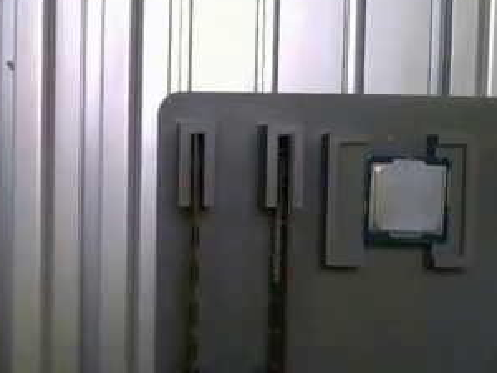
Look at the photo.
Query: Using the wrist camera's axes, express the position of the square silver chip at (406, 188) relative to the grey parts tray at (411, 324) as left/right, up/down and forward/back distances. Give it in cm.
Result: 0.8 centimeters to the left, then 6.0 centimeters up, then 1.4 centimeters back
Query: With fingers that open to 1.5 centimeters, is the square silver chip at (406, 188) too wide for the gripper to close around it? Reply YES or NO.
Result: YES
